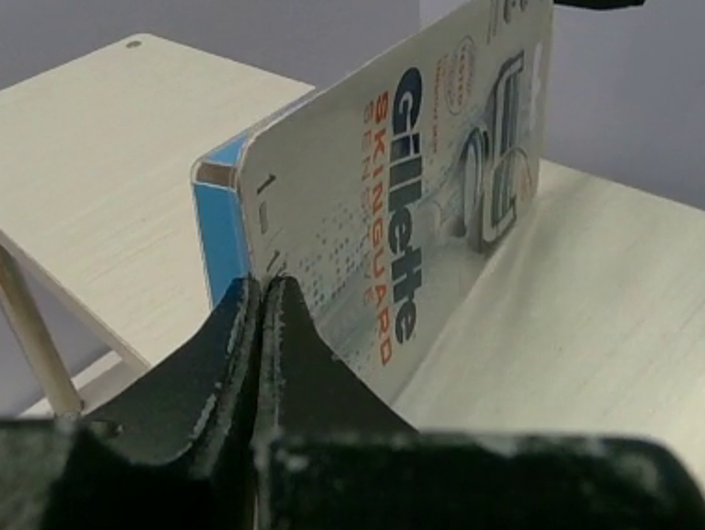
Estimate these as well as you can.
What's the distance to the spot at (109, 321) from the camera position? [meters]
0.290 meters.
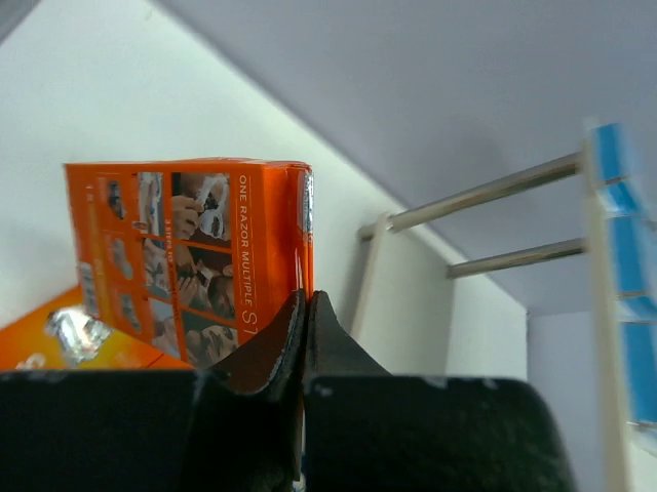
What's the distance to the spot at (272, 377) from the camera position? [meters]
0.072 meters.
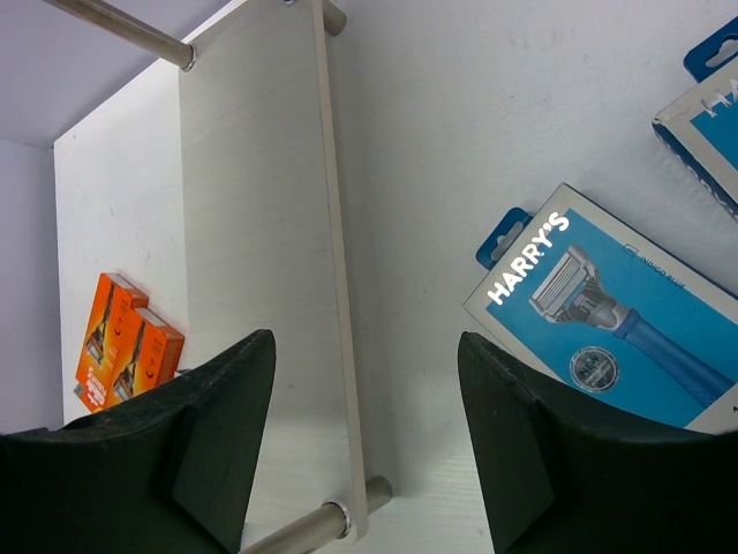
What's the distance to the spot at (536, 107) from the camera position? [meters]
0.345 meters.
